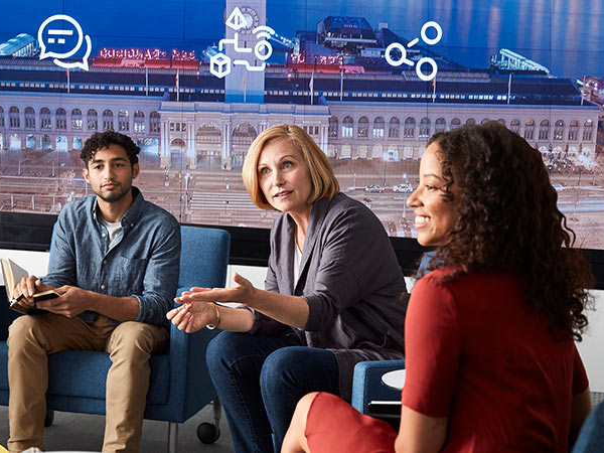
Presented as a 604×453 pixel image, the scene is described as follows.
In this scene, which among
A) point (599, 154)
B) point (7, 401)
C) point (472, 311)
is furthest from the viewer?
point (599, 154)

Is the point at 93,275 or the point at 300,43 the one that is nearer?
the point at 93,275

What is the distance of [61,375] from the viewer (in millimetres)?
2970

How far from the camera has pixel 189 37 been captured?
423cm

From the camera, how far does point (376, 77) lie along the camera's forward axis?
13.8 feet

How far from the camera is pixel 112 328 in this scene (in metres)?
3.11

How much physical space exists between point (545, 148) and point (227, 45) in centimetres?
168

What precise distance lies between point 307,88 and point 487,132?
2.75 metres

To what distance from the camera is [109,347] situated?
301cm

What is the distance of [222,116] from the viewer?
4315 mm

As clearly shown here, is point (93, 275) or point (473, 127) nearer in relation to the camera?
point (473, 127)

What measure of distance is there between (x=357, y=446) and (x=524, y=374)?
1.26 ft

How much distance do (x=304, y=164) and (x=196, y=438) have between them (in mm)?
1479

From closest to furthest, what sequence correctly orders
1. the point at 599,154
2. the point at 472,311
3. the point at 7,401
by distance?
1. the point at 472,311
2. the point at 7,401
3. the point at 599,154

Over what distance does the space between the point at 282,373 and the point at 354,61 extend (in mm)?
2264

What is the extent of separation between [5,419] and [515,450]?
274cm

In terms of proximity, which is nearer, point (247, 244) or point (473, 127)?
point (473, 127)

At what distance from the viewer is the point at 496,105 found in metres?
4.13

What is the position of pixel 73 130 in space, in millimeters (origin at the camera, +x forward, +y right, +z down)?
(4406, -1210, -510)

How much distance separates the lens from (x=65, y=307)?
9.53ft

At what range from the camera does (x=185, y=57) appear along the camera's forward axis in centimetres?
425

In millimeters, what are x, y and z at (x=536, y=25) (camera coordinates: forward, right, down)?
(4048, 1145, -982)

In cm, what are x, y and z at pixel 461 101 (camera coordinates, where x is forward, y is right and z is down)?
(412, 79, -62)
